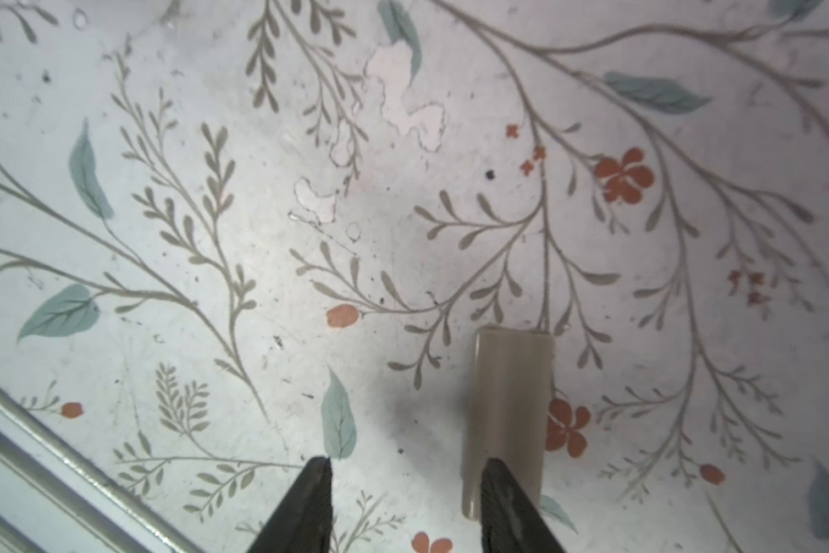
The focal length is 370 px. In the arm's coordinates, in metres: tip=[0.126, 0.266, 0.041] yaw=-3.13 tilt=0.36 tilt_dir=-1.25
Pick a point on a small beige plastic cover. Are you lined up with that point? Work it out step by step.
Small beige plastic cover: pixel (514, 355)
Spot straight below the gripper: (411, 422)
Offset right in the picture ≈ 0.031 m
Offset up in the picture ≈ 0.024 m
Picture right, in the arm's axes = (cos(yaw), sin(yaw)) = (cos(-3.13), sin(-3.13)) = (-1.000, -0.012)
Picture up, in the arm's axes = (-sin(yaw), cos(yaw)) = (0.012, -1.000)
Move = offset right · picture right + offset up · picture up = 0.031 · (-1.000, -0.012) + 0.024 · (0.012, -1.000) = (-0.031, -0.024) m
Goal = tip + move = (0.126, 0.266) + (-0.031, -0.024) = (0.095, 0.242) m
Distance to move = √((-0.031)² + (-0.024)²) = 0.039 m
Lined up (within 0.02 m)? 0.039 ≥ 0.02, so no
